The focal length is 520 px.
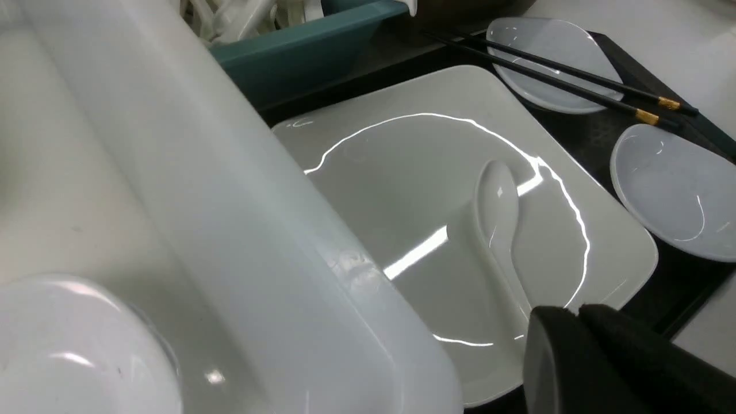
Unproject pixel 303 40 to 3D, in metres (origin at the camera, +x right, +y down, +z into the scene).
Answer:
(-0.044, -0.114, 0.342)

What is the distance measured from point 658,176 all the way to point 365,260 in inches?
14.89

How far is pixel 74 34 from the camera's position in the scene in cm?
30.6

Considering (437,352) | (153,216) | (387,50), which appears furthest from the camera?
(387,50)

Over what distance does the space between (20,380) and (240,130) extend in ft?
0.512

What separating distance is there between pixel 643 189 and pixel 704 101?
0.190m

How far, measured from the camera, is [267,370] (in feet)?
0.901

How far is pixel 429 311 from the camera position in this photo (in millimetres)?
342

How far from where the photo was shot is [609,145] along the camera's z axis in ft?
1.566

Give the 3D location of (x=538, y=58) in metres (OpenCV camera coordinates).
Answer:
(0.155, -0.143, 0.479)

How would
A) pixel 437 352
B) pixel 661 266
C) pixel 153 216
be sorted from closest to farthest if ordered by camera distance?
pixel 437 352
pixel 153 216
pixel 661 266

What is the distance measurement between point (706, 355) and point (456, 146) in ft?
0.774

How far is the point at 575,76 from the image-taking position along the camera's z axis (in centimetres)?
48.1

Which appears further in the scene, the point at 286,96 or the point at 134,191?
the point at 286,96

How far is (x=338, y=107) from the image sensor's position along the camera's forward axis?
405 millimetres

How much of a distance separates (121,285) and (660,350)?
0.293 meters

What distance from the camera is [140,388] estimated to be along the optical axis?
238 millimetres

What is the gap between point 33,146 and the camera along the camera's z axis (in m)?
0.344

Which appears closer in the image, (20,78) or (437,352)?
(437,352)

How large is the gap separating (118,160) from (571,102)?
14.69 inches

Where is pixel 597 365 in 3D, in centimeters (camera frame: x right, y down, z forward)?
(4.0, 2.7, 9.2)

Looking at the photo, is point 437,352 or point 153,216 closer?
point 437,352

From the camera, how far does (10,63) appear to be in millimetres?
375
